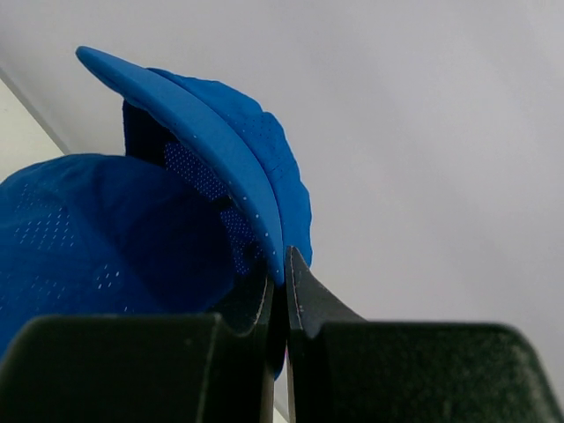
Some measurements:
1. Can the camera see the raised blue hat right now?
yes
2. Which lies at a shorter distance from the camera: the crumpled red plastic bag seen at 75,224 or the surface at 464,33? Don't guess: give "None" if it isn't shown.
None
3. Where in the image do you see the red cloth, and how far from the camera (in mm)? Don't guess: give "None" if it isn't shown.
None
